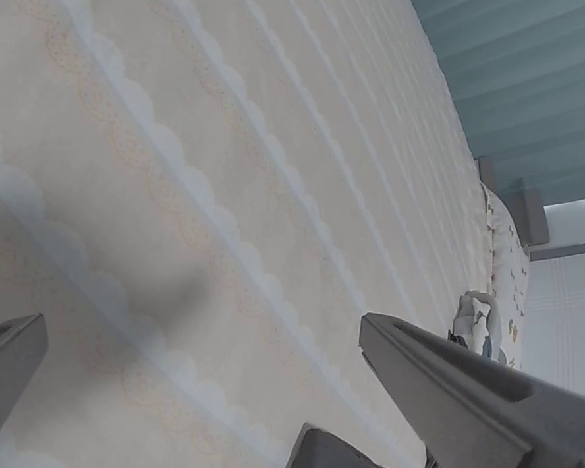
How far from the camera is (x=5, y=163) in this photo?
3.93 inches

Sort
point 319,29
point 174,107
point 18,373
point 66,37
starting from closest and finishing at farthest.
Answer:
point 18,373
point 66,37
point 174,107
point 319,29

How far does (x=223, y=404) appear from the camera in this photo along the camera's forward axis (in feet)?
0.633

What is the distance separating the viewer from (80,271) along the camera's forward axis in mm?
128

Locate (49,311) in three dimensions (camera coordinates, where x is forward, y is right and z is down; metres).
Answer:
(0.116, -0.094, 0.036)

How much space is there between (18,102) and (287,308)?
205 mm

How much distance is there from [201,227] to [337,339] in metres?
0.173

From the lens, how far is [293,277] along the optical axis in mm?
252

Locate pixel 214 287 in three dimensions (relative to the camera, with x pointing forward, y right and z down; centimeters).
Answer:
(19.0, -4.2, 3.0)

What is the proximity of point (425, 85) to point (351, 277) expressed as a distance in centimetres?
63.9

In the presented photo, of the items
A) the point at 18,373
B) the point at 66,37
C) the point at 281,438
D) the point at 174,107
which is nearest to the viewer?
the point at 18,373

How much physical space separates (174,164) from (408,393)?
14.6 centimetres

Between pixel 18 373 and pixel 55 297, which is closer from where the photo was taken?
pixel 18 373

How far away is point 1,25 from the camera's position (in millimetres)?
91

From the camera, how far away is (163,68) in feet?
0.538

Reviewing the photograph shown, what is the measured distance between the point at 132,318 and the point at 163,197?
0.200 feet

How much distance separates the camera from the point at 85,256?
0.424 feet

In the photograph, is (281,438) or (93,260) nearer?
(93,260)

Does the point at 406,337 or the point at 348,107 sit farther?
the point at 348,107

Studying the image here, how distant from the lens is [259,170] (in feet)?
0.745

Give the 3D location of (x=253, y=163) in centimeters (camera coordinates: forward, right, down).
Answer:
(22.3, -2.5, -4.6)

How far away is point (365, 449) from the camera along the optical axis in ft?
1.138

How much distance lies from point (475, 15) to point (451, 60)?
0.217 meters
